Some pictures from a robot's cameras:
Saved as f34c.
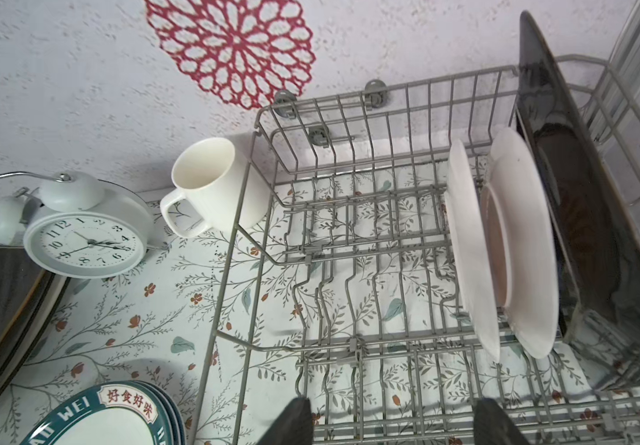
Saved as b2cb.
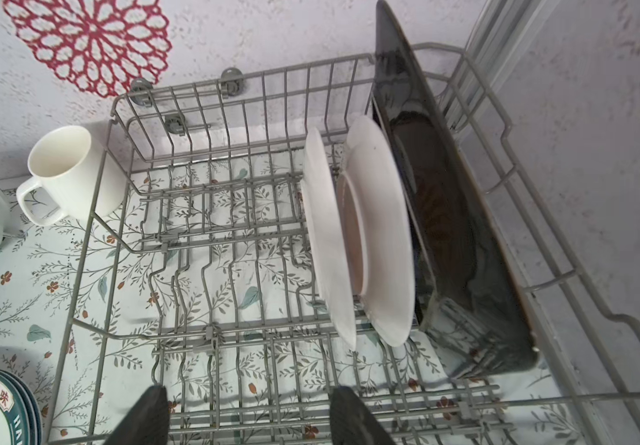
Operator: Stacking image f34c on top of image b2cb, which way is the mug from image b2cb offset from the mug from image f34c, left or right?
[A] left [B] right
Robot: A
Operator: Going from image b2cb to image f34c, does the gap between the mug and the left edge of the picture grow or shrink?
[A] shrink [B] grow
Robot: B
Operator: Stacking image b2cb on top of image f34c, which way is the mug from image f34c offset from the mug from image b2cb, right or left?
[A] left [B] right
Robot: B
